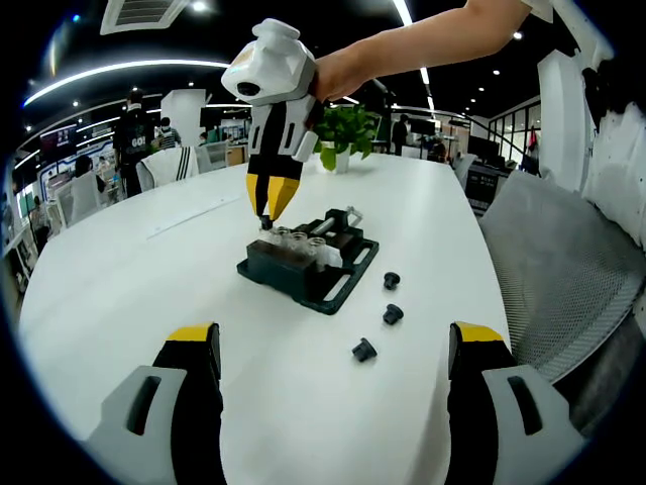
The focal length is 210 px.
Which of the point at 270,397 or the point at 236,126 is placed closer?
the point at 270,397

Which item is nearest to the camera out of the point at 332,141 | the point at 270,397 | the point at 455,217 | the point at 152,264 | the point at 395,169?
the point at 270,397

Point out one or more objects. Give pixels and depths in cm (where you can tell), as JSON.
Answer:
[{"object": "dark vise", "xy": [308, 264], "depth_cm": 19.2}, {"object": "grey chair", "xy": [565, 262]}]

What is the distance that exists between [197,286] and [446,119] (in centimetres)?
722.5

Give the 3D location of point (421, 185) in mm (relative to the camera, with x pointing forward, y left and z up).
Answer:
(721, -333, 182)

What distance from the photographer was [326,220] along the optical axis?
29.5cm

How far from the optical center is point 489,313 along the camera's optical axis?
0.580 feet

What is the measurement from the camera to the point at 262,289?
8.69 inches

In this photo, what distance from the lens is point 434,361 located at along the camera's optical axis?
13.8 cm

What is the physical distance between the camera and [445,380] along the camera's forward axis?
4.71 inches

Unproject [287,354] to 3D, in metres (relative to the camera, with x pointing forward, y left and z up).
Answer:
(0.150, 0.035, -0.096)

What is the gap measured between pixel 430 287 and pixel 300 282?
15.0 centimetres

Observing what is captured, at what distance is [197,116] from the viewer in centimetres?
417.3

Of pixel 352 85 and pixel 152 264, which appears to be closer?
pixel 352 85

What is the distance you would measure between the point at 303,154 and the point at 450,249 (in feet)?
0.876

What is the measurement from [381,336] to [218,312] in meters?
0.157

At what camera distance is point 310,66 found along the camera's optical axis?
0.517ft

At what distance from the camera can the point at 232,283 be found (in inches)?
8.91
